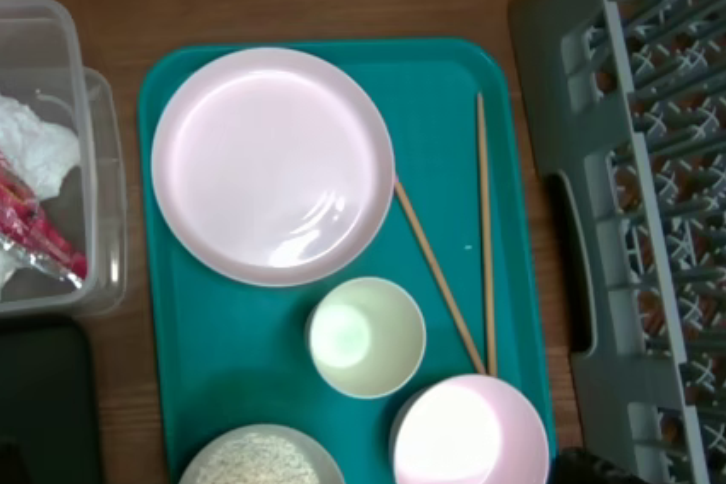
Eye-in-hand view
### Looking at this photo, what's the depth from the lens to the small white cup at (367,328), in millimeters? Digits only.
430

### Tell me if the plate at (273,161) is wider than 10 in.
no

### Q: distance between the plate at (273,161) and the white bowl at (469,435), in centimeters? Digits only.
26.7

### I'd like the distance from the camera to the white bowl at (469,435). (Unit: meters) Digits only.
0.441

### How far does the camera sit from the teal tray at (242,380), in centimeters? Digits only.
42.3

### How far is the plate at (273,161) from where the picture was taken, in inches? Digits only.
17.1

